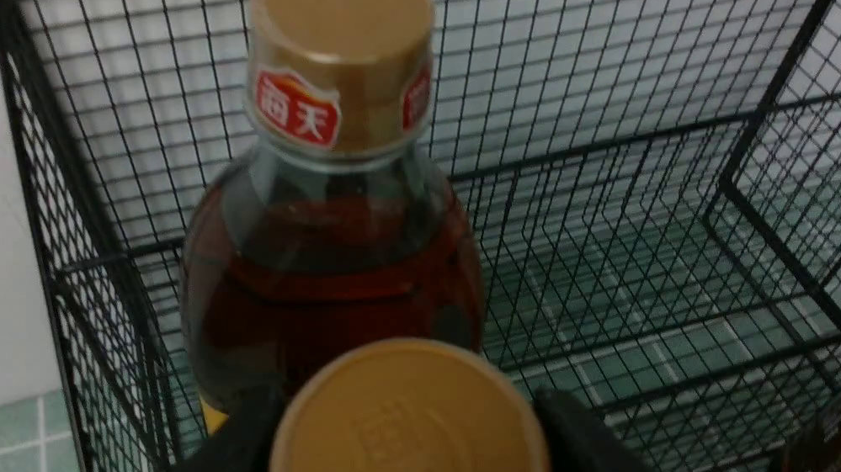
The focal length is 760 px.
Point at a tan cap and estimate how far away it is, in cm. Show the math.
Position in the image: (410, 464)
Opposite edges: (274, 442), (545, 442)
Size in pixels = 545 − 274 = 271 px
True size ≈ 3.2 cm
Distance from the camera = focal length × true size ÷ size in pixels = 760 × 3.2 ÷ 271 = 9.0 cm
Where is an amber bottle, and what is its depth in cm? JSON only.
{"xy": [332, 260], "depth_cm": 16.4}
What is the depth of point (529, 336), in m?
0.443
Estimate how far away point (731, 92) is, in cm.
41.5
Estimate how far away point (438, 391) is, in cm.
9.4
